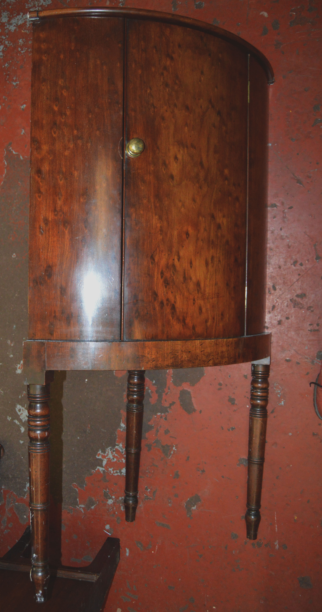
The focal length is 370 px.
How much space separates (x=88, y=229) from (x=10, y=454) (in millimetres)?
1063

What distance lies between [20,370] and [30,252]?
2.47ft

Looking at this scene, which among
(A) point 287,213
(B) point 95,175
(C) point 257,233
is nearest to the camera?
(B) point 95,175

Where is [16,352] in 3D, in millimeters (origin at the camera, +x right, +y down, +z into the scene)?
(-547, 177, 1389)

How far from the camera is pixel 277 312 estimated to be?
4.19 feet

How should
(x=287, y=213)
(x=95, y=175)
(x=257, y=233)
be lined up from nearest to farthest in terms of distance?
(x=95, y=175), (x=257, y=233), (x=287, y=213)

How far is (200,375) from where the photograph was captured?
1321 millimetres

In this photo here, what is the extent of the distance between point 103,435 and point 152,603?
621 millimetres

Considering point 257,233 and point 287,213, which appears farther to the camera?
point 287,213

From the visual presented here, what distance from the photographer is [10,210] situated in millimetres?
1389

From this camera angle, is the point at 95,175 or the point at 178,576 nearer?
the point at 95,175

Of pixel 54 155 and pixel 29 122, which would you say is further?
pixel 29 122

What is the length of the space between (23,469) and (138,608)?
66 centimetres

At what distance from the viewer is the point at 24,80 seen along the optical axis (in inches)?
54.3

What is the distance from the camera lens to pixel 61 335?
76 centimetres

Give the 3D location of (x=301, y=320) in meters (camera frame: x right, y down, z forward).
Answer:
(0.49, 0.05, 1.27)

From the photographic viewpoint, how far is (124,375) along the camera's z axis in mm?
1375

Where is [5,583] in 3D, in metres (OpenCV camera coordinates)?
(-0.46, 0.82, 1.08)

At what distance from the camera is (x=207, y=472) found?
1.31 m

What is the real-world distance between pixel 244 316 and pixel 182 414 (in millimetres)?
581

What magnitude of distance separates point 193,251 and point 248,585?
3.96 feet

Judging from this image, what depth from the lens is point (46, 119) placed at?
78 cm

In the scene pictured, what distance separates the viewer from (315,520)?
1.24 m
